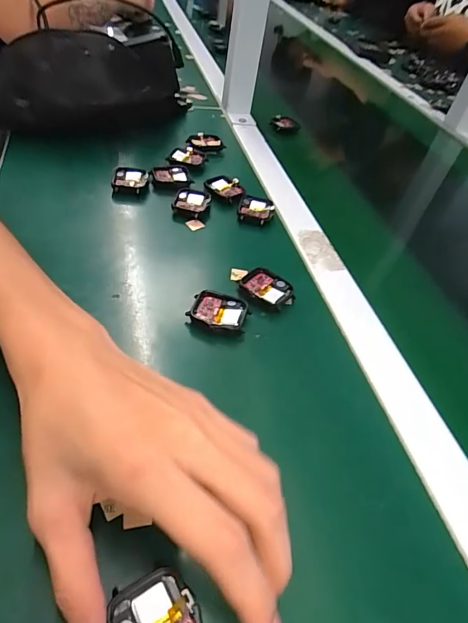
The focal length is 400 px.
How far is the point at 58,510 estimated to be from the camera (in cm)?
18.1

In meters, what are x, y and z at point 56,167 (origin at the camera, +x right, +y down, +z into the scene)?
(-0.205, -0.168, 0.465)

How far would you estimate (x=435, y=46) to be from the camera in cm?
110.9

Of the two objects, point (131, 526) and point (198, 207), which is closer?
point (131, 526)

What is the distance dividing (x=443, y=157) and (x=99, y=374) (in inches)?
32.66

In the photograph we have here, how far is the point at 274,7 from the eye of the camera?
146.0 cm

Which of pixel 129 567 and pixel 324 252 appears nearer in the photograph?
pixel 129 567

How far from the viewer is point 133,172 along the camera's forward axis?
0.452m

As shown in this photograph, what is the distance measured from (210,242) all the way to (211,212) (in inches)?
1.27

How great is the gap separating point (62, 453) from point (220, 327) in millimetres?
158

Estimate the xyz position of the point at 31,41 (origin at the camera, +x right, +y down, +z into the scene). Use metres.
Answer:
(-0.278, -0.371, 0.551)

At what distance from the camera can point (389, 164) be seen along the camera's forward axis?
1.323 meters

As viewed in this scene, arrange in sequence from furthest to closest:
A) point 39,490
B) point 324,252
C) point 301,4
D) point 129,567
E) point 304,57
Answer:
point 304,57, point 301,4, point 324,252, point 129,567, point 39,490

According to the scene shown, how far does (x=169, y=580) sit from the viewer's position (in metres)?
0.197

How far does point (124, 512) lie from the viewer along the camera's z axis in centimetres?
22.0

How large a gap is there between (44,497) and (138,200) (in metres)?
0.329

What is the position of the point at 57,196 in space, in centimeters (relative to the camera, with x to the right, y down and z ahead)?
(-18.5, -12.1, 42.2)

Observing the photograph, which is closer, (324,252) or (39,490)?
(39,490)

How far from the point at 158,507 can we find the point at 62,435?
0.193ft

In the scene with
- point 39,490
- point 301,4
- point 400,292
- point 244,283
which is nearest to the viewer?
point 39,490

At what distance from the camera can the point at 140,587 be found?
19.2 cm

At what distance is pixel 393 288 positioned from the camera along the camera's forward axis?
1054mm

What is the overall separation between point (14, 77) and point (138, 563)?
54.5 centimetres
